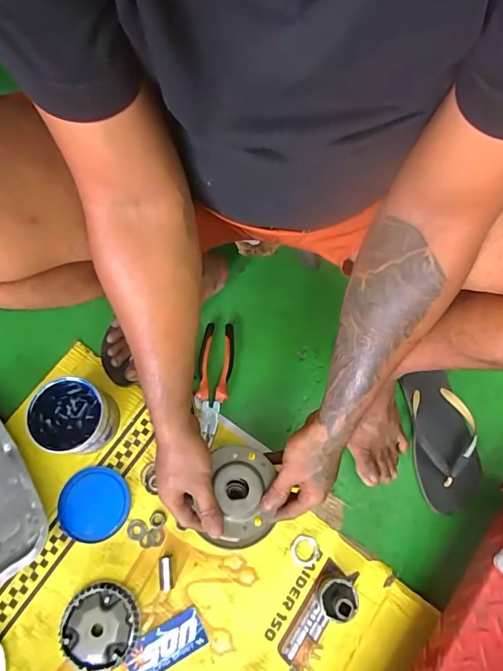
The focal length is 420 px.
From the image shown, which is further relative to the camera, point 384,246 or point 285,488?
point 285,488

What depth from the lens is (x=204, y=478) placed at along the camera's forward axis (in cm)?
46.8

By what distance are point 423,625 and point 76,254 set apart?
66.3 centimetres

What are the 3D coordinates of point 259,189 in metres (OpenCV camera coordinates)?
(0.007, -0.123, 0.354)

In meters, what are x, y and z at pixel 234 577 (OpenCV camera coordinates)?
(-0.025, 0.349, 0.604)

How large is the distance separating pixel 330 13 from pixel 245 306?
52.0 cm

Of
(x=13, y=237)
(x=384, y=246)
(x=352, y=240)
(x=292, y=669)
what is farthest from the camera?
(x=292, y=669)

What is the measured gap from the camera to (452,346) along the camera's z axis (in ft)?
1.537

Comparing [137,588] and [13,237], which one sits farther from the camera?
[137,588]

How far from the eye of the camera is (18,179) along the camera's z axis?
328mm

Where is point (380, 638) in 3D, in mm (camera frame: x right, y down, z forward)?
(182, 425, 588)

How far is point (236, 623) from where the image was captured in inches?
23.09

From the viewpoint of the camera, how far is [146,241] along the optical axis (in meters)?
0.350

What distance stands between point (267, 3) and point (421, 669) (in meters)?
0.640

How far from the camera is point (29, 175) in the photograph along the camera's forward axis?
1.095 ft

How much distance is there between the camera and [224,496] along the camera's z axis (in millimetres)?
494

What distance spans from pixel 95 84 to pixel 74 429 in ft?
1.652

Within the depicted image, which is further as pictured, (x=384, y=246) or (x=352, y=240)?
(x=352, y=240)

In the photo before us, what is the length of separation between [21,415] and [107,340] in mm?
172

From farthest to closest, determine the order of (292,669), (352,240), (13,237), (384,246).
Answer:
(292,669), (352,240), (384,246), (13,237)

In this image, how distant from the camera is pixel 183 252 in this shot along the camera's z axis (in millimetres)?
372

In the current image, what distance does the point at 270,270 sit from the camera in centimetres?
74.4

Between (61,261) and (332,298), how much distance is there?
0.485m
